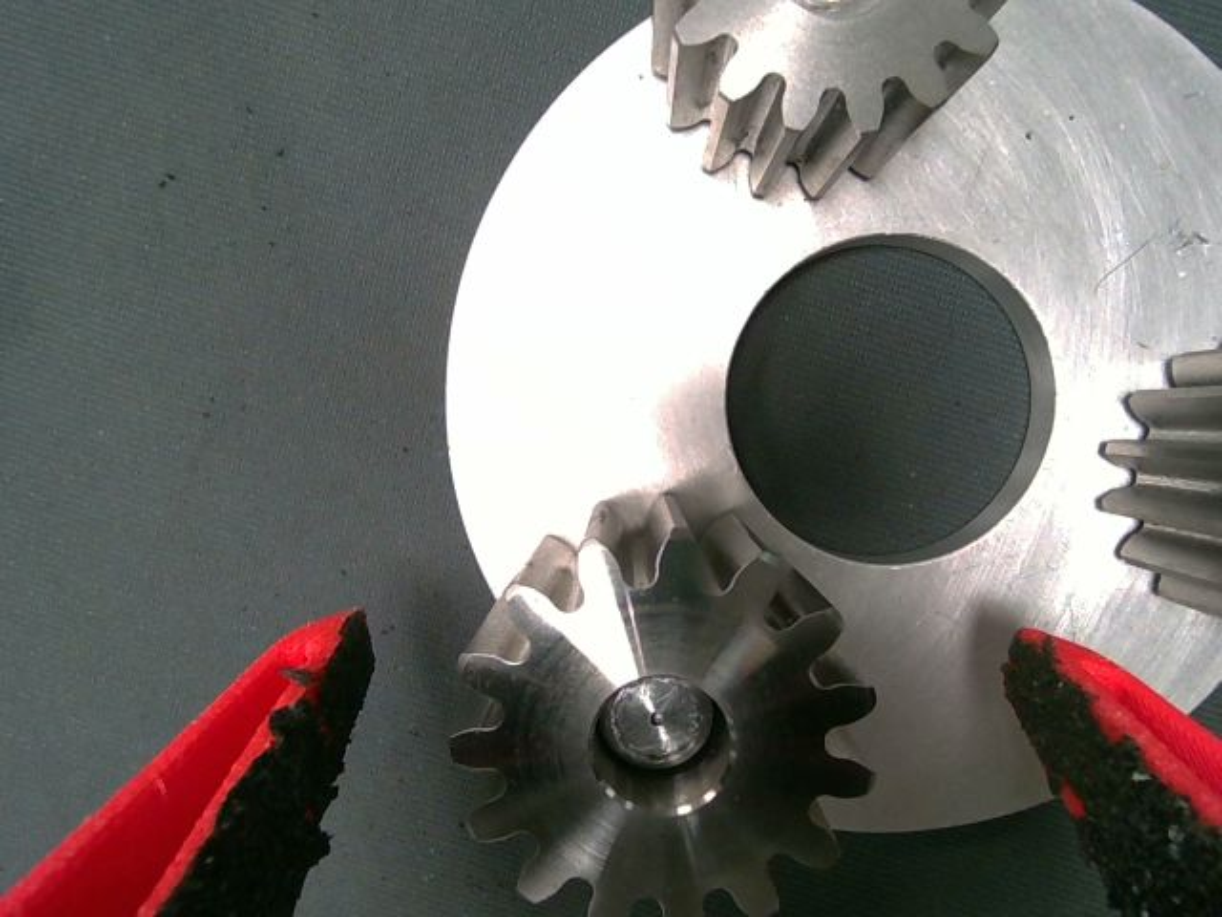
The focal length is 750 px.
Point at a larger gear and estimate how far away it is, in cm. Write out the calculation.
Position in the image: (659, 734)
Edges: (491, 707), (871, 707)
Size in the image = 871 - 491 = 380 px
Actual size ≈ 4.4 cm
Depth = focal length * actual size / size in the image = 750 * 4.4 / 380 = 8.7 cm
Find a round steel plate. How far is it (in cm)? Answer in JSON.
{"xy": [573, 381], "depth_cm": 11.7}
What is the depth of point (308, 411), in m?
0.124
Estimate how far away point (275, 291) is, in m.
0.123
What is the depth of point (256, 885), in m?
0.068
